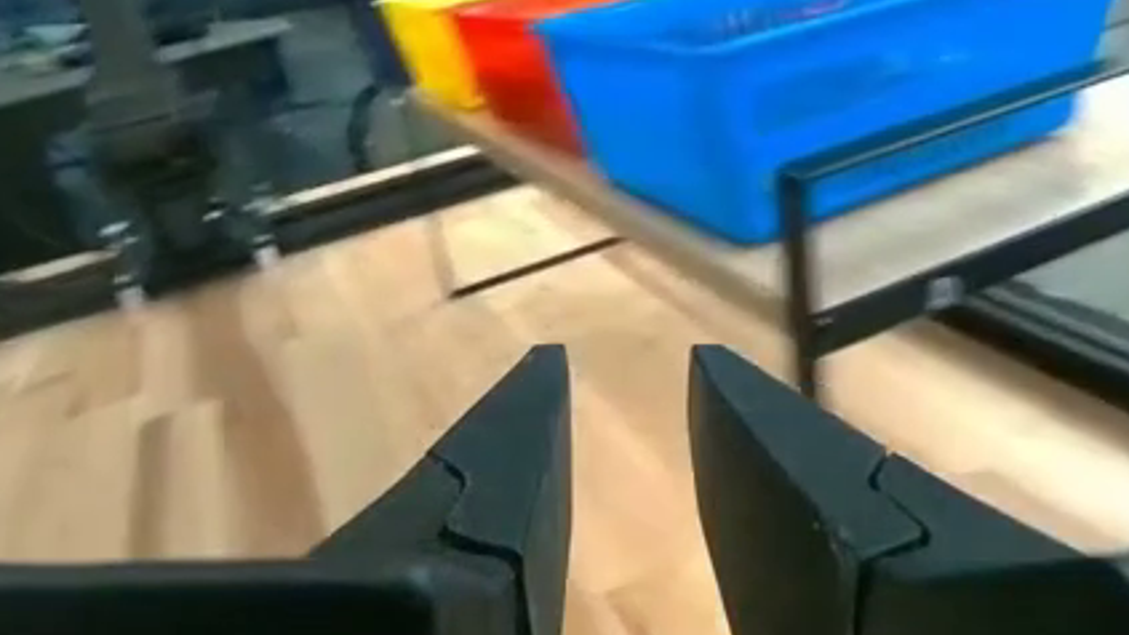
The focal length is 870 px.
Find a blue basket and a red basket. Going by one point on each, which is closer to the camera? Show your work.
Blue basket: at (748, 68), depth ≈ 20.2 cm
Red basket: at (511, 57), depth ≈ 35.1 cm
Depths: 20.2 < 35.1
Answer: blue basket
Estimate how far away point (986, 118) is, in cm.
22.4
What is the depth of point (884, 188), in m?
0.243
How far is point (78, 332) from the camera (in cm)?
65.9
